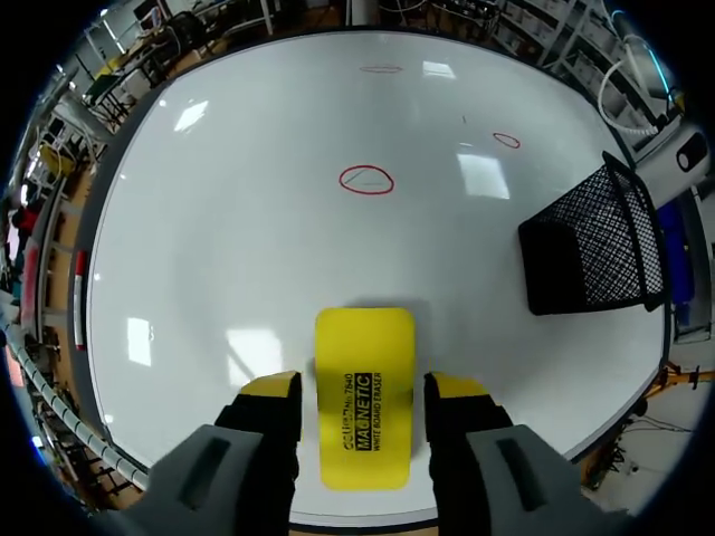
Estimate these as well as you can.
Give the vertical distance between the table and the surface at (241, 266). 0.000m
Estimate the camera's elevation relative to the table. 0.141m
